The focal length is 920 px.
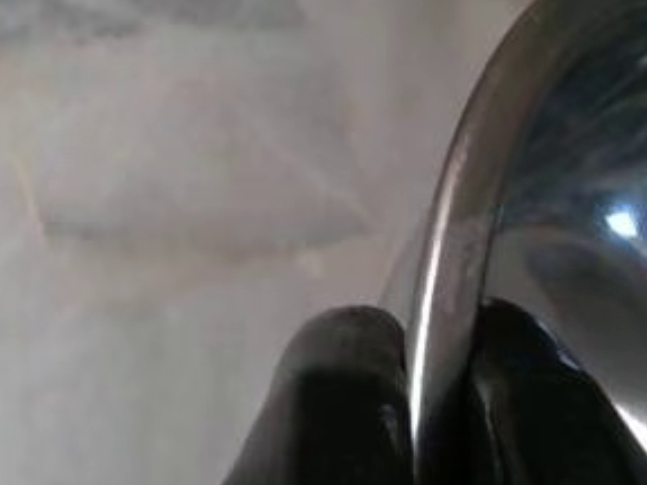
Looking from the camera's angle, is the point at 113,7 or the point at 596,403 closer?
the point at 596,403

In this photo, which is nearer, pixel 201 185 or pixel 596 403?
pixel 596 403

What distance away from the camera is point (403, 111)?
765 mm

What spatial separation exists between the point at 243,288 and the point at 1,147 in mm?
208

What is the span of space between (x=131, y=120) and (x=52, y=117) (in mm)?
58

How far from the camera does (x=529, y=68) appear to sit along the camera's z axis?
0.098 m

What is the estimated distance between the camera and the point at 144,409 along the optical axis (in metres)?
0.657

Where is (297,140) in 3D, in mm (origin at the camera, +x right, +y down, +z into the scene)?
(-20, -81, 735)

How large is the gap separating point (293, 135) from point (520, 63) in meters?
0.643

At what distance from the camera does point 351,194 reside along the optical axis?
0.732m

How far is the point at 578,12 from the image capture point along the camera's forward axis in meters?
0.112

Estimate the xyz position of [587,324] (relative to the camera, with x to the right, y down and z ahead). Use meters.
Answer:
(0.048, 0.015, 0.164)

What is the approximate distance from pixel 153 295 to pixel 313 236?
0.429ft

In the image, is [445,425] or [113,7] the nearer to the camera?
[445,425]

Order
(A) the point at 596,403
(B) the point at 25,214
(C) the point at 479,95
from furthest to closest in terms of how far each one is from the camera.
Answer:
(B) the point at 25,214
(C) the point at 479,95
(A) the point at 596,403

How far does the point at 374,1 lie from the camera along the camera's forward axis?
79.0 centimetres

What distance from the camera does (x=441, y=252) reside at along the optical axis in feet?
0.265

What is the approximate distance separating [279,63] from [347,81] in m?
0.057

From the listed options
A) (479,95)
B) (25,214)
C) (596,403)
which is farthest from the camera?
(25,214)

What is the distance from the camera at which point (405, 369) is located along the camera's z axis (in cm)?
7.6

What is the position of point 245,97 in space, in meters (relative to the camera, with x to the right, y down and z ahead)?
(-0.061, -0.115, 0.736)

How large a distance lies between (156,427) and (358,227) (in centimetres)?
21.9

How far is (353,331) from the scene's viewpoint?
0.257ft
